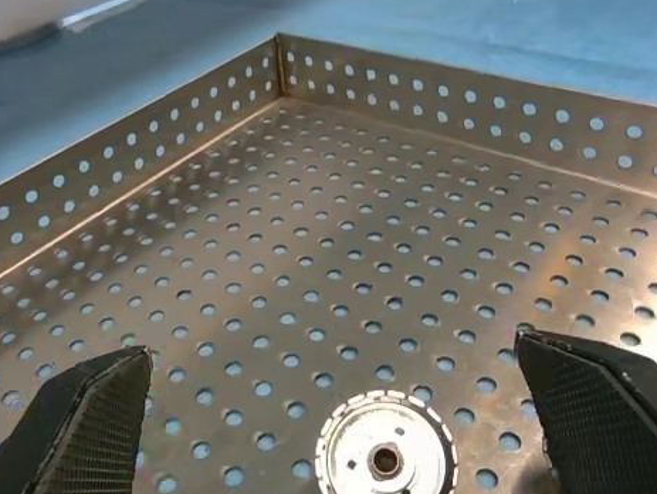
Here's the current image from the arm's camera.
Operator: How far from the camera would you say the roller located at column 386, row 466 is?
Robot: 6.0in.
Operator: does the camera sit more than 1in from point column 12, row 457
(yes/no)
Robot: Yes.
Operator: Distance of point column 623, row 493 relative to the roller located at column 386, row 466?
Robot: 3.4in.
